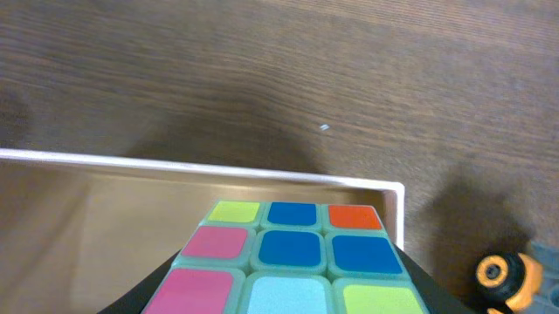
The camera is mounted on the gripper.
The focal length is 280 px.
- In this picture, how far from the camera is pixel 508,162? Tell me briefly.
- About 8.6 inches from the camera.
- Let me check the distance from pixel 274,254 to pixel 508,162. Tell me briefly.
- My estimate is 9.2 inches.
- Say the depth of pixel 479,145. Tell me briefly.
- That's 8.7 inches.
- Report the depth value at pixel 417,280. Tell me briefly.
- Approximately 2.7 inches.
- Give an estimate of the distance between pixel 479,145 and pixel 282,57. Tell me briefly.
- About 6.7 inches, straight-line.
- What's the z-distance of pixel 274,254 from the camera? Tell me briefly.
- It's roughly 2.9 inches from the lens.
